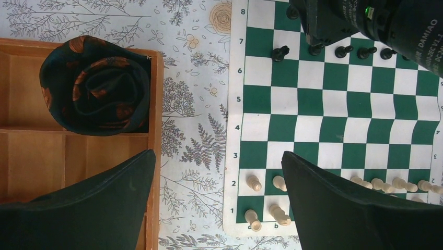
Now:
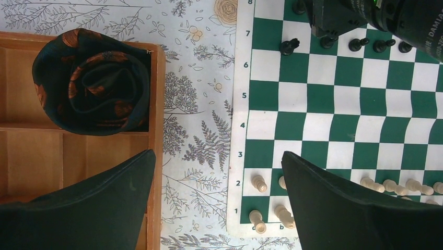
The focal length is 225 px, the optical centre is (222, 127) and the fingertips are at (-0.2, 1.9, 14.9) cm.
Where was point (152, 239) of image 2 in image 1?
[151, 238]
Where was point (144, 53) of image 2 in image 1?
[145, 59]
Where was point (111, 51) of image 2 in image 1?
[114, 56]
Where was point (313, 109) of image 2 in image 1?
[304, 112]
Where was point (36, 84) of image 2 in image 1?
[43, 87]
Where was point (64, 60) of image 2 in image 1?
[69, 65]
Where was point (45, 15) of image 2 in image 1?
[49, 24]
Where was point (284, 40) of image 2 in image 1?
[275, 47]
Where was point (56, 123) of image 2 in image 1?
[61, 124]
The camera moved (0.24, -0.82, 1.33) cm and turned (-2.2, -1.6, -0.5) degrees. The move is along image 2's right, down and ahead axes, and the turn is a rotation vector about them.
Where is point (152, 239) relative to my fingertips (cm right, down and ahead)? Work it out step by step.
Same point in image 1: (151, 238)
Lens distortion: small
With the camera's turn undone = (151, 238) rotated by (2.2, 1.6, 0.5) degrees = (158, 226)
Parallax in y = 226 − 239 = -13 px
Pixels from centre = 226 − 127 = 99 px
Depth = (focal length × move down − pixels from centre × move ahead) ÷ parallax = (225 × (-0.82) − 99 × 1.33) ÷ (-13) = (-184.5 − 131.67) ÷ (-13) = -316.17 ÷ (-13) = 24.3 cm
Right of the camera = (x − centre x) × depth ÷ focal length = (152 − 222) × 24.3 ÷ 225 = -7.6 cm
Down from the camera = (y − centre y) × depth ÷ focal length = (239 − 127) × 24.3 ÷ 225 = 12.1 cm
Offset = (right, down, depth) − fingertips = (-7.6, 12.1, 24.3) − (-0.2, 1.9, 14.9) = (-7.4, 10.2, 9.4) cm
Between the fingers? no
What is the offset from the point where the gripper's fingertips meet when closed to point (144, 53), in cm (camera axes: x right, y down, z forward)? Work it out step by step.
Same point in image 1: (145, 59)
Lens distortion: small
With the camera's turn undone = (145, 59) rotated by (2.2, 1.6, 0.5) degrees = (152, 49)
Parallax in x = 152 − 144 = 8 px, too small to triangulate
Depth by eye ≈ 21.2 cm
Right of the camera = (x − centre x) × depth ÷ focal length = (144 − 222) × 21.2 ÷ 225 = -7.3 cm
Down from the camera = (y − centre y) × depth ÷ focal length = (53 − 127) × 21.2 ÷ 225 = -7.0 cm
Offset = (right, down, depth) − fingertips = (-7.3, -7.0, 21.2) − (-0.2, 1.9, 14.9) = (-7.1, -8.9, 6.3) cm
Between the fingers? no
